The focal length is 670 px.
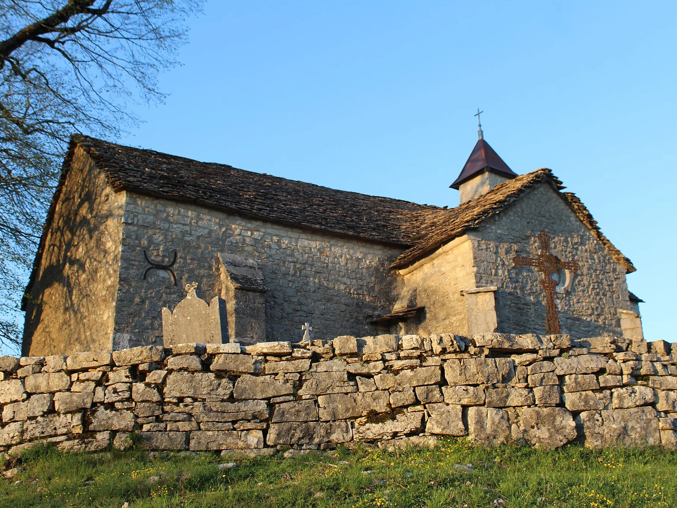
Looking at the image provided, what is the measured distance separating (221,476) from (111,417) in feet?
4.98

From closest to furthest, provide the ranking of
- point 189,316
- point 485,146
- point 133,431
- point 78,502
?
point 78,502, point 133,431, point 189,316, point 485,146

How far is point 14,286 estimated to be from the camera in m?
13.0

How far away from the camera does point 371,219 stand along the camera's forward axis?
1708 cm

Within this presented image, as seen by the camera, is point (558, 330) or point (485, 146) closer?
point (558, 330)

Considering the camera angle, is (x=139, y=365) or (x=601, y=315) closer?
(x=139, y=365)

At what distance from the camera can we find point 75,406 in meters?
7.30

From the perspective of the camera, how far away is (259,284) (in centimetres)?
1316

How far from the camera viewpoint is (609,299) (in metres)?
15.5

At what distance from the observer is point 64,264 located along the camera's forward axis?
14704 mm

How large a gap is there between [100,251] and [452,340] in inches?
328

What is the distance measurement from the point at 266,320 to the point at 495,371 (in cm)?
683

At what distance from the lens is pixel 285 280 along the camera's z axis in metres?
14.3

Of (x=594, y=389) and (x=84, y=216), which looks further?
(x=84, y=216)

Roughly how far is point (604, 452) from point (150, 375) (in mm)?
5137

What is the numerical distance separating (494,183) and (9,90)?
49.1ft

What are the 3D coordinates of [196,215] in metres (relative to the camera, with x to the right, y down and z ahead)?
(-2.94, -0.80, 13.78)

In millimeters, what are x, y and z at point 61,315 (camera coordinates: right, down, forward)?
(-5915, 1309, 14189)

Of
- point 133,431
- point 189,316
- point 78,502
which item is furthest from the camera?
point 189,316

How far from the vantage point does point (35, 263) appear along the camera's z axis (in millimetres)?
16416

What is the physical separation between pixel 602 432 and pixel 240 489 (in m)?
4.20

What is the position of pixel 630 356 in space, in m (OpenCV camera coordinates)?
(3.59, 1.26, 8.20)

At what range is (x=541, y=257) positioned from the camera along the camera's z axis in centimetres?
1486
